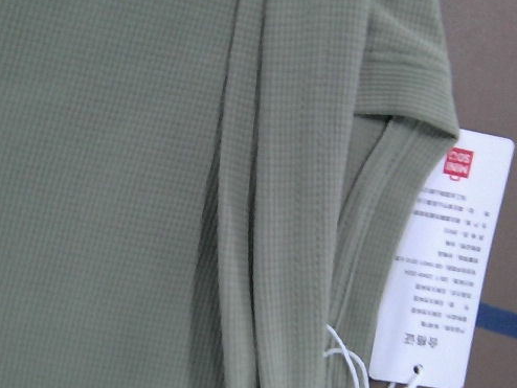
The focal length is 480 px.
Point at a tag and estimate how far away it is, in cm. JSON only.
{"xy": [429, 307], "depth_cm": 18.9}
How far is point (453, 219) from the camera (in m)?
0.188
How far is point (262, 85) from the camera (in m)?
0.169
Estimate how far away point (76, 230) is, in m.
0.168
